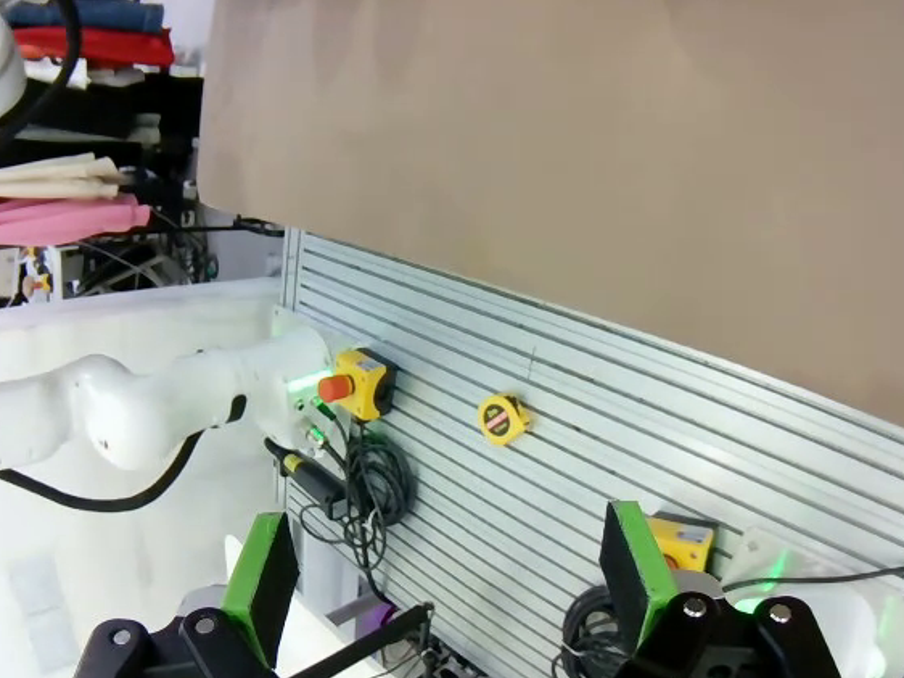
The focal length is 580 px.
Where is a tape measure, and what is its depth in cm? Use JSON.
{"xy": [501, 413], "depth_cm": 70.0}
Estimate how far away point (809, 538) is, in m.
0.464
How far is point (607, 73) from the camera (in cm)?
40.4
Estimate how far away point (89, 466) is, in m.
1.675
